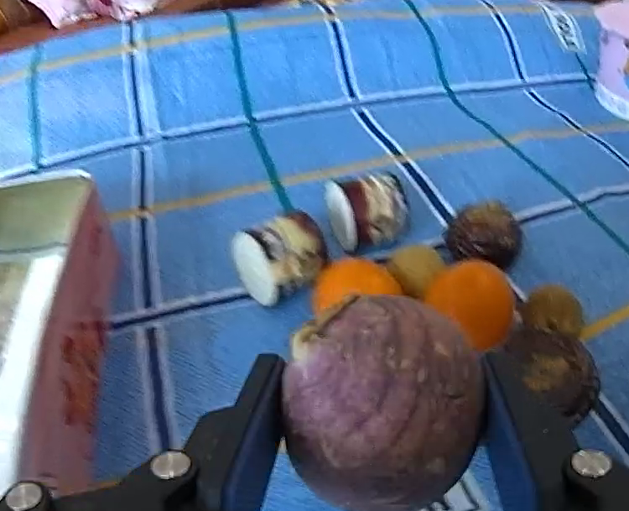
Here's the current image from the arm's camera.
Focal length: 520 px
What's the camera's distance to the point at <21, 149>? Give it in centimeters.
31.6 cm
the point at <496, 445> further from lens than the point at <517, 134>
Write 1 for yes and 0 for no.
0
Please tell me the depth of the point at <227, 37> as seen from the camera. Give it in centimeters.
35.4 cm
For this image, is the camera closer to the point at <341, 208> or not, when compared with the point at <336, 100>? Write 1 for yes and 0 for no.
1
Range to the point at <135, 481>? Give it in centimeters.
7.5 cm
Distance from the point at <227, 37> to the point at <496, 445>? Give it in centimeters.
34.4 cm
